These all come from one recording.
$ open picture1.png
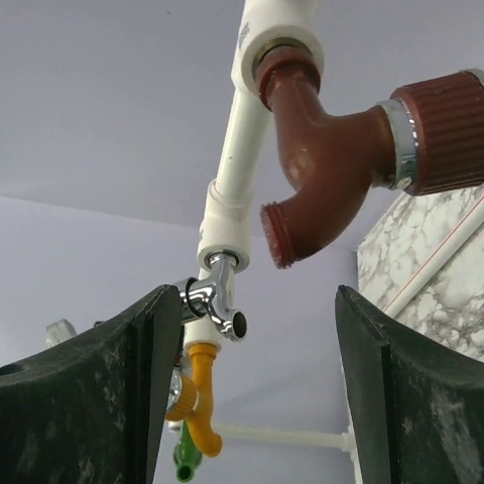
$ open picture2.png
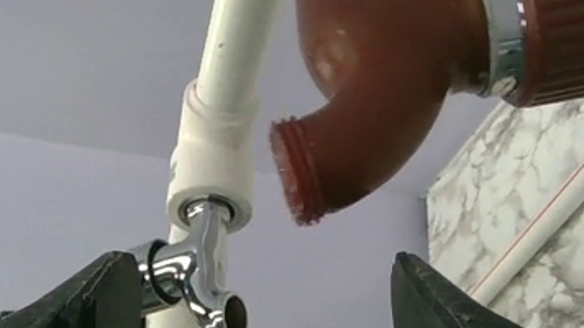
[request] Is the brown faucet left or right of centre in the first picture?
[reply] right
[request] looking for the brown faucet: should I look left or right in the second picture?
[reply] right
